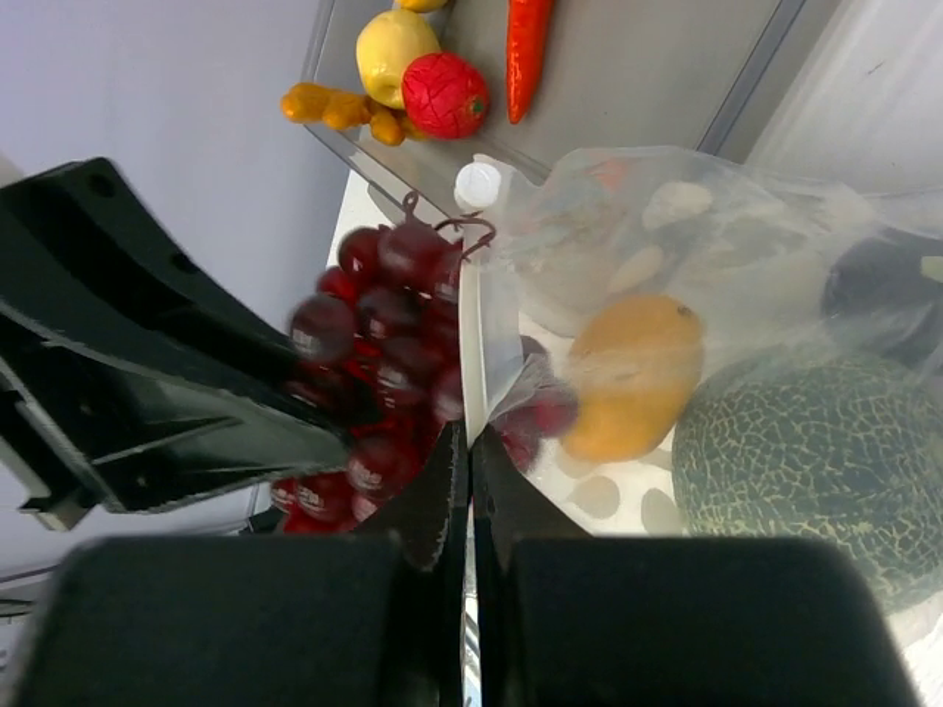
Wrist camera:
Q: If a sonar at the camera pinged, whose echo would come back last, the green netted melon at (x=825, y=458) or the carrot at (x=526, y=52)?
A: the carrot
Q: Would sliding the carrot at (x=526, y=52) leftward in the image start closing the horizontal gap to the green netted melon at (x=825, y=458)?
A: no
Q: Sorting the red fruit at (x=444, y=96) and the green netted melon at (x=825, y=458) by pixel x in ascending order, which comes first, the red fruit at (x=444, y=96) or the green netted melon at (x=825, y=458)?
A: the red fruit
